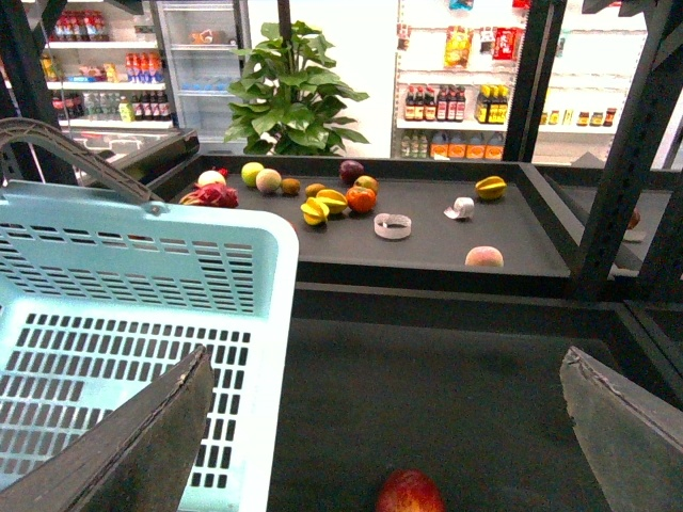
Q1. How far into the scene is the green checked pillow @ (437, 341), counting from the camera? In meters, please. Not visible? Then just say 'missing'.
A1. missing

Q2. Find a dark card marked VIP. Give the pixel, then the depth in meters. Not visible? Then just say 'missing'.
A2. missing

Q3. how far is it the yellow oval fruit @ (332, 198) to the spot at (34, 329)
In meters, please. Not visible? Then just say 'missing'.
A3. 0.861

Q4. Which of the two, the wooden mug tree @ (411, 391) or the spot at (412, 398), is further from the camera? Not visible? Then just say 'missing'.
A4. missing

Q5. Is the spot at (34, 89) less than 0.35 meters out from the lens? Yes or no?
A5. No

Q6. Could you tell me how far apart the red-and-yellow round fruit @ (408, 493) and the spot at (378, 178) really are? In meters, please. Not visible? Then just say 'missing'.
A6. 1.213

